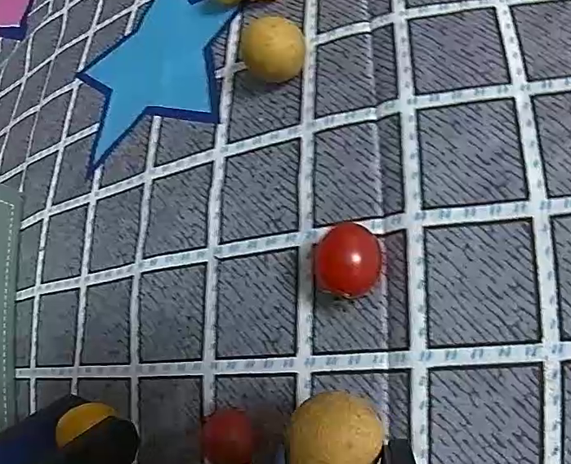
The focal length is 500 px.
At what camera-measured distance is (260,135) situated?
198 millimetres

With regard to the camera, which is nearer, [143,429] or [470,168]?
[470,168]

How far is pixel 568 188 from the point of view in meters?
0.135

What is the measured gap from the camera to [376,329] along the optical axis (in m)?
0.152

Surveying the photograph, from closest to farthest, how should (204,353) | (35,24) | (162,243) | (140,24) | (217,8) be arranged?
(204,353), (162,243), (217,8), (140,24), (35,24)

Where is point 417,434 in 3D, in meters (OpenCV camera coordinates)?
(0.039, 0.059, 0.135)

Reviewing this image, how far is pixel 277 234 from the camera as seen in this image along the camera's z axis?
0.180m

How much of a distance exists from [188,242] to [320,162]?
61 mm

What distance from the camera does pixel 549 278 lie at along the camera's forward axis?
131 mm

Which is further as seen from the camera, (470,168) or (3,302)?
(3,302)

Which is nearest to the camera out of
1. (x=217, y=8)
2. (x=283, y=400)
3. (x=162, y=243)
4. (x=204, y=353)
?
(x=283, y=400)

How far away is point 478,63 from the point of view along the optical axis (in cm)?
16.1

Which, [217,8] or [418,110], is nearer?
[418,110]

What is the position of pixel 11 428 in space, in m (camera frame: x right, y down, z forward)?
(-0.102, 0.066, 0.154)

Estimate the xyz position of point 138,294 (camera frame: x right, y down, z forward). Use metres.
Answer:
(-0.062, 0.025, 0.204)

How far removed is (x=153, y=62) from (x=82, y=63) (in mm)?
74

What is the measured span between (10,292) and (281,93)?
0.184 m

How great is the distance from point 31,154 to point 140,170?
11.5 centimetres

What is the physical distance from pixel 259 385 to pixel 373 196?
2.95 inches

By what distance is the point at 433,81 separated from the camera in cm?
16.7

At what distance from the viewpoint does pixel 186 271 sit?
0.643 feet

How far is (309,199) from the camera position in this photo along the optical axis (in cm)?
17.7
